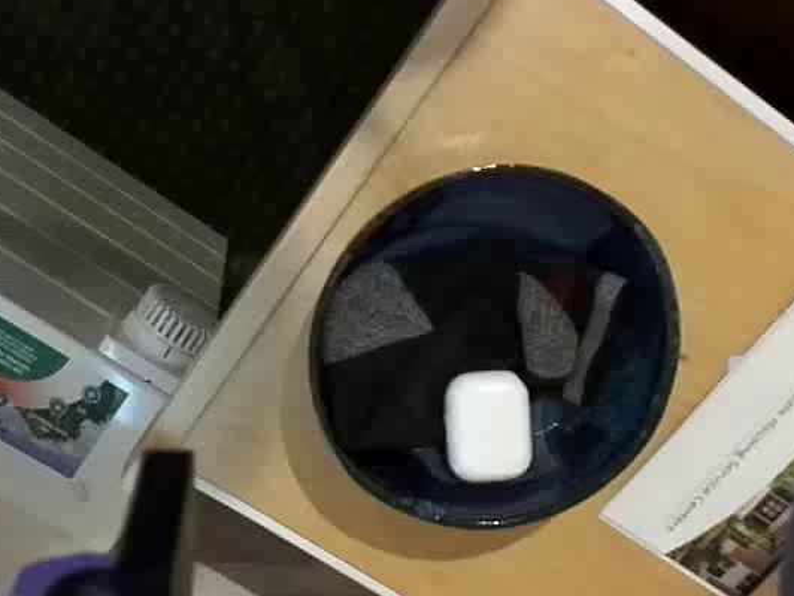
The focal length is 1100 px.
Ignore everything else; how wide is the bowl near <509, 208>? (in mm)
195 mm
